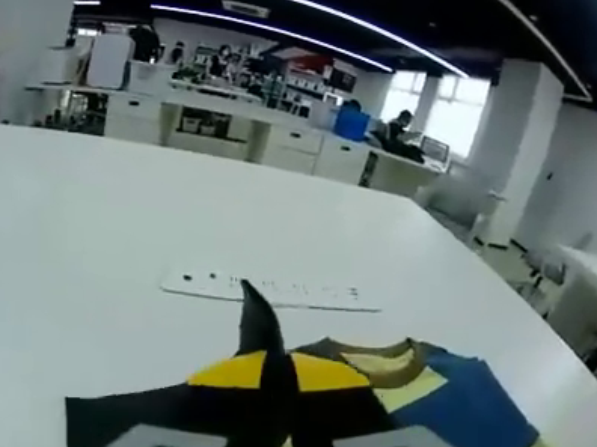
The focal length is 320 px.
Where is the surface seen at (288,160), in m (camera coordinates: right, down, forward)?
(-0.068, -0.458, 2.279)

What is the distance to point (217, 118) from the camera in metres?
4.455

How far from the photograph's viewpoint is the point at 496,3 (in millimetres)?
2212

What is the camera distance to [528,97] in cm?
301.5

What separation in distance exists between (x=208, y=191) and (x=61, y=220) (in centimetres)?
30.6

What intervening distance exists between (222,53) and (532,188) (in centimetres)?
559.8

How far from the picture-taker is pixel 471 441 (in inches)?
9.22

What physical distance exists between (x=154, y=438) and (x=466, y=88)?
19.668 ft

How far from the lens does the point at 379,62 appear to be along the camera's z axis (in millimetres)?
5764

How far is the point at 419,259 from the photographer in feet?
2.019

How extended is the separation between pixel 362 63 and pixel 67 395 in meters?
6.730

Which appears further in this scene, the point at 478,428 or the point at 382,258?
the point at 382,258

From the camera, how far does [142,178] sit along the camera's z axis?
59.6 centimetres

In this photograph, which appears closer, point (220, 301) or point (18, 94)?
point (220, 301)

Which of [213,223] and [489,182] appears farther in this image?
[489,182]

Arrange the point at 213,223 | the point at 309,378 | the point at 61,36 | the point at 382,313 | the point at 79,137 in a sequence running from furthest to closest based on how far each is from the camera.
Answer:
the point at 61,36 > the point at 79,137 > the point at 213,223 > the point at 382,313 > the point at 309,378

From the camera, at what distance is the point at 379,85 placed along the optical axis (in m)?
6.023

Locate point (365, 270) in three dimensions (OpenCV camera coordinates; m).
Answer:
(0.110, 0.076, 0.511)

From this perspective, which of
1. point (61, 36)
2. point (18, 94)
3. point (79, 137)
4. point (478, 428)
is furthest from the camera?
point (61, 36)

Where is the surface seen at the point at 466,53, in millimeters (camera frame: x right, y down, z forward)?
(2653, -2610, 3923)

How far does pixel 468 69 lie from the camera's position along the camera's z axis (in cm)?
443.0

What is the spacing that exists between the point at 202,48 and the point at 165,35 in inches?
34.97

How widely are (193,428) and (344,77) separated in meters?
5.460
